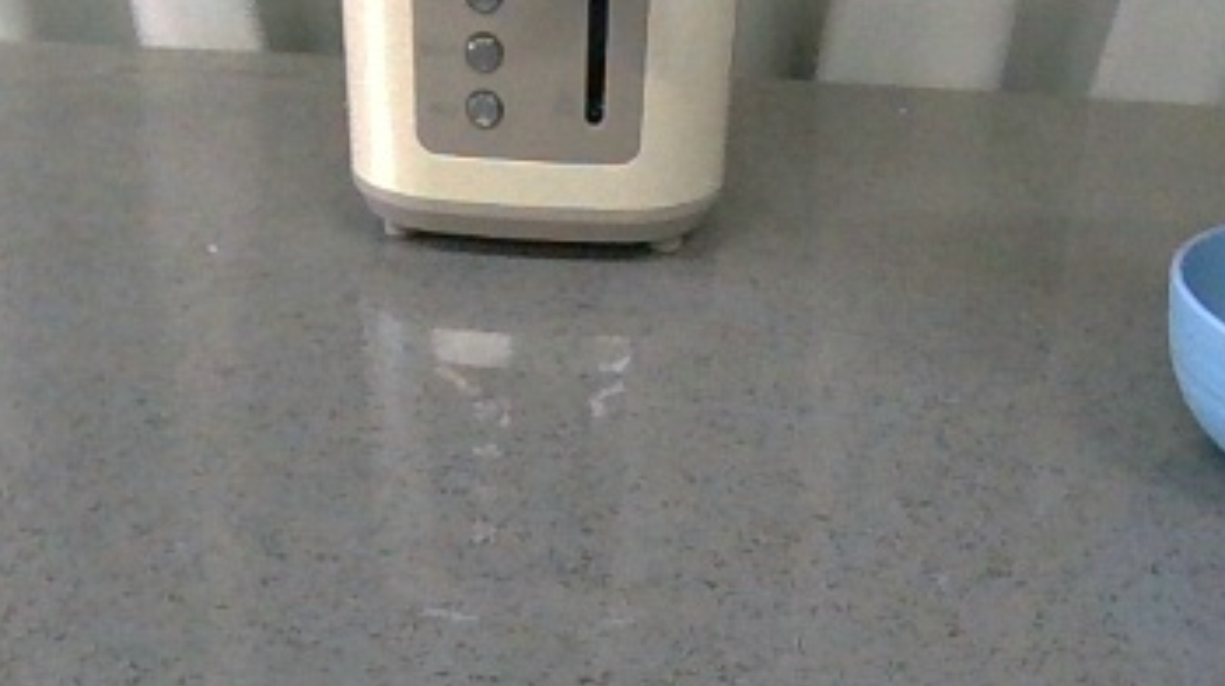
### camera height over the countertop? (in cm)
21.6 centimeters

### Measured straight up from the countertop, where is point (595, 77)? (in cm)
7.8 centimeters

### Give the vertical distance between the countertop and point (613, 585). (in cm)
0.0 centimeters

